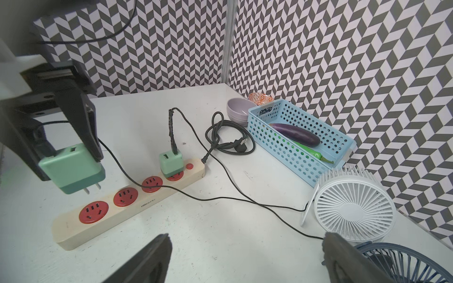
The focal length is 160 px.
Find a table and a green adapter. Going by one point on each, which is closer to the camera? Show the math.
Table: at (220, 232), depth ≈ 29.9 cm
Green adapter: at (71, 168), depth ≈ 18.9 cm
Comparison: 18.9 < 29.9
Answer: green adapter
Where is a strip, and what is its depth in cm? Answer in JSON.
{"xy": [127, 203], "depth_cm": 28.0}
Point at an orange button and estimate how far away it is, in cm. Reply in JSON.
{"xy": [189, 166], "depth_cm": 36.9}
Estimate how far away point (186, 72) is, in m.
0.733
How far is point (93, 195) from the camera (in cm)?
30.2
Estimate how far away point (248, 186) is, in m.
0.388
